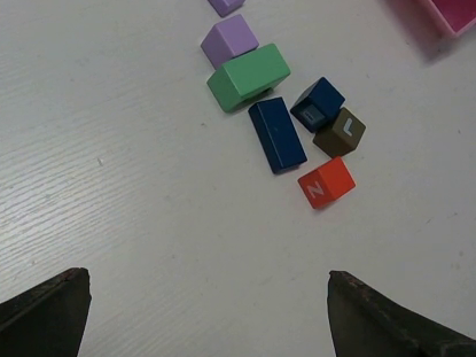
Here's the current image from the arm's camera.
The green brick — how far ahead of the fingertips along the approach axis in millimeters?
Answer: ~244 millimetres
Operator question: is the green brick to the gripper's left in this view? Yes or no?
Answer: No
